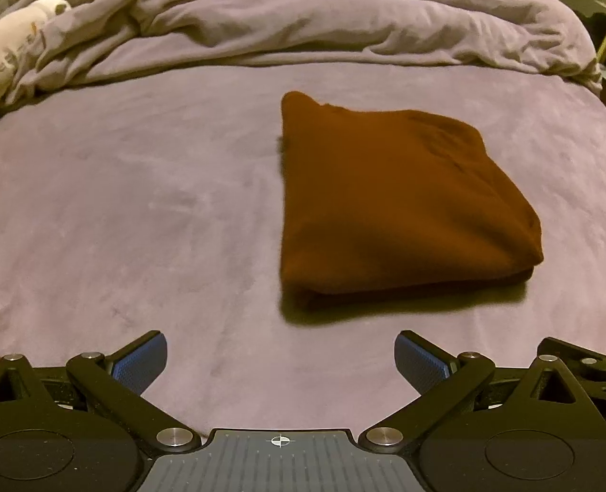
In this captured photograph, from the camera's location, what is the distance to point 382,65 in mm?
560

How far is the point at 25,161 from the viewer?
418 millimetres

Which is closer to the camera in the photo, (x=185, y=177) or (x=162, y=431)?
(x=162, y=431)

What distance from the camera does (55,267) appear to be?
0.962ft

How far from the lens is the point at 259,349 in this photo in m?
0.252

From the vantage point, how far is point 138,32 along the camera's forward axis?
0.579m

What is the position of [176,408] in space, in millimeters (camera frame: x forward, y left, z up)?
(218, 87, -114)

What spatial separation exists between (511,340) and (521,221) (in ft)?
0.343

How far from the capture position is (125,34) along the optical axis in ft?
1.854

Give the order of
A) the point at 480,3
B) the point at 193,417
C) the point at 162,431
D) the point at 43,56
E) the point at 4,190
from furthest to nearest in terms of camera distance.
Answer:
1. the point at 480,3
2. the point at 43,56
3. the point at 4,190
4. the point at 193,417
5. the point at 162,431

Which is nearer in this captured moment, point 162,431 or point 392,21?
point 162,431

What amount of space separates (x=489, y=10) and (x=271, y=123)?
0.612 meters

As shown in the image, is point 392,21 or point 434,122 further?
point 392,21

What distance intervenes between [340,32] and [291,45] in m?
0.093

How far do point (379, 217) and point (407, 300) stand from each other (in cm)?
7.3

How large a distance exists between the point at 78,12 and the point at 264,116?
504mm

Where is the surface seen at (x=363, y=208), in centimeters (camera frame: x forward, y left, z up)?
(26.0, -4.5, 2.8)

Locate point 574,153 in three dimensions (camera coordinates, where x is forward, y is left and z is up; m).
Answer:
(0.412, -0.420, 0.140)

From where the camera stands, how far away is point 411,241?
9.78 inches

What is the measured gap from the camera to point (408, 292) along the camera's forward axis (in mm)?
279

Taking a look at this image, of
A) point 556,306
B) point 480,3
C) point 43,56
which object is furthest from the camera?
point 480,3

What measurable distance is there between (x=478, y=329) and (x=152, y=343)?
243 mm

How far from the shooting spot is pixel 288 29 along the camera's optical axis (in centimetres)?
54.4
